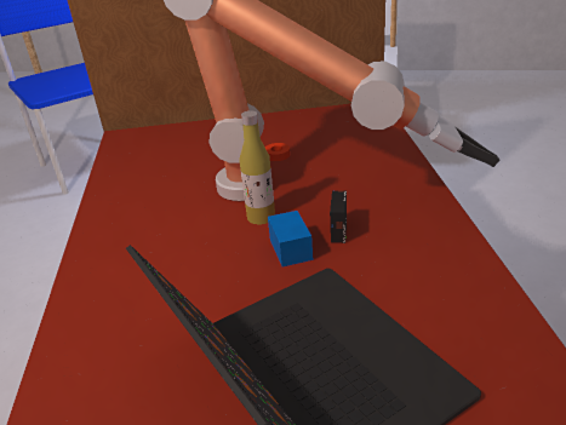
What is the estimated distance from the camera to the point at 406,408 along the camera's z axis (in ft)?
2.449

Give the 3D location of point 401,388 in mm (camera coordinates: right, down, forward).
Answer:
(166, 245, 776)

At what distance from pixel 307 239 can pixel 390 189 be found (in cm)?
31.3

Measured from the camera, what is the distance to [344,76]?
103.9 cm

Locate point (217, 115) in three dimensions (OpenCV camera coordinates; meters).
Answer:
(-0.135, -0.200, 1.185)

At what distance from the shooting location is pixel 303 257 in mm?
1047

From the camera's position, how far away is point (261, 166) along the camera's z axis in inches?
43.47

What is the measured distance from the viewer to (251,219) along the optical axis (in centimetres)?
117.5

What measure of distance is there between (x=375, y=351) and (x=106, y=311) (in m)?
0.466

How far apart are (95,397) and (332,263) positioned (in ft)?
1.508

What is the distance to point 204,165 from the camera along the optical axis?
1.416m

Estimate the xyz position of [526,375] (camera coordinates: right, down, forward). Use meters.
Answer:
(0.349, 0.234, 0.789)

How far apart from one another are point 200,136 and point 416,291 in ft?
2.718

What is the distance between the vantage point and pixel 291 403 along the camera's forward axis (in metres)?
0.770

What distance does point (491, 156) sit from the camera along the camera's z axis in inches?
44.75

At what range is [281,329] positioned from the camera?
35.11 inches

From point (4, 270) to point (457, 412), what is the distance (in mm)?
2028
